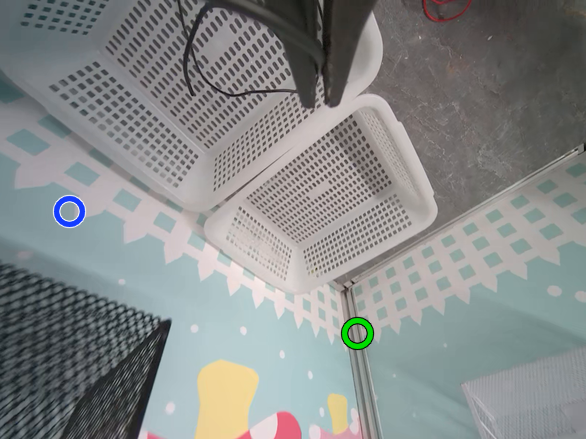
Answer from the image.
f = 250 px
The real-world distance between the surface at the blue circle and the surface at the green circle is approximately 25 inches.
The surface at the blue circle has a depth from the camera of 14 inches.
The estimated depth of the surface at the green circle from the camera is 26 inches.
